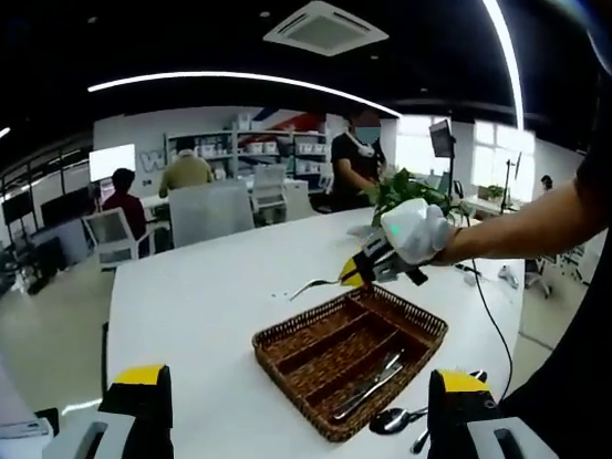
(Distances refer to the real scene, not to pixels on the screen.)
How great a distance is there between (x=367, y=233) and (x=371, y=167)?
2.642ft

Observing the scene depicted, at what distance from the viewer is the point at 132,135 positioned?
3.575 m

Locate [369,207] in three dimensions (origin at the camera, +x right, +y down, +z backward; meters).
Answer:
(0.484, -0.176, -1.755)

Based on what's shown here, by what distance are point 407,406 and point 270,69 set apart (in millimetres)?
4559

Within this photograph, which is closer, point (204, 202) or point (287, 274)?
point (287, 274)

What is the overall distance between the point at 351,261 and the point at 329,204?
1.539 meters

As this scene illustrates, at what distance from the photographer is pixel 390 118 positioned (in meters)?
5.699

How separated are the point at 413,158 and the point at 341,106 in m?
2.480

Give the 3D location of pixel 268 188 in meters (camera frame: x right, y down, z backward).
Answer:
(-0.470, -0.521, -2.896)

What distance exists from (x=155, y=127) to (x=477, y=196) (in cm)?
650.5

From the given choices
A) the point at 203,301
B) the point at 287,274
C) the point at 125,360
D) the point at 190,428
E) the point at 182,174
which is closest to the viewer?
the point at 190,428

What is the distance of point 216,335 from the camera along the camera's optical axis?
0.453 m

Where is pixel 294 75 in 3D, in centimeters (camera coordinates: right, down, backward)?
(-19.5, -293.5, -373.1)

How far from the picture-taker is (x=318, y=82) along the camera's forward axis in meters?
4.029

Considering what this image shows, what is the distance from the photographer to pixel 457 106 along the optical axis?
11.752 feet

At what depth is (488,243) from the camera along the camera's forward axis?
262mm

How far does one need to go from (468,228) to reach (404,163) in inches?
237.85

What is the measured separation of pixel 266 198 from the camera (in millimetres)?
2911

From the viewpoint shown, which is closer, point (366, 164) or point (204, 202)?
point (204, 202)

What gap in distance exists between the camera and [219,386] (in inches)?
12.78

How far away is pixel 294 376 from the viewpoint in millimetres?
357

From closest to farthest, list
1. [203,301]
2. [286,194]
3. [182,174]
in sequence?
1. [203,301]
2. [182,174]
3. [286,194]
